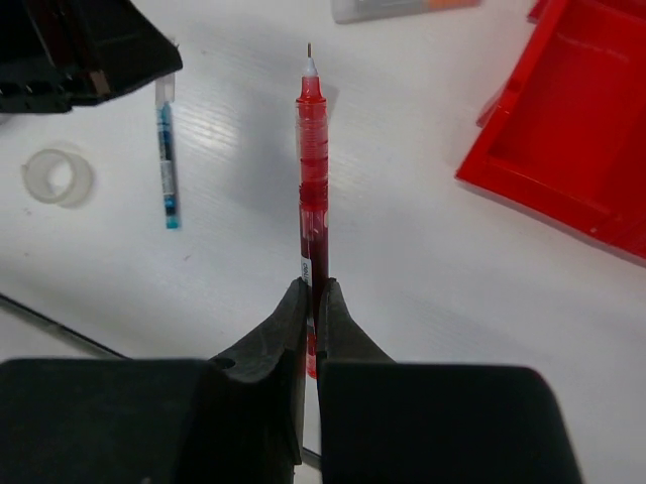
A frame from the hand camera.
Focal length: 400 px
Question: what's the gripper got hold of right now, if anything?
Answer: it's holding a red pen between its two fingers.

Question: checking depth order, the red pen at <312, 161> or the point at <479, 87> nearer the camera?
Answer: the red pen at <312, 161>

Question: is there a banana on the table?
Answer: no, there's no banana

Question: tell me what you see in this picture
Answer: a dark gripper is over a white table with a red pen between its fingers, and around it are a blue pen, a whitish ring, a red tray and a black object.

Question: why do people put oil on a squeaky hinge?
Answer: oil cuts down the friction between the metal parts so they move smoothly and quietly.

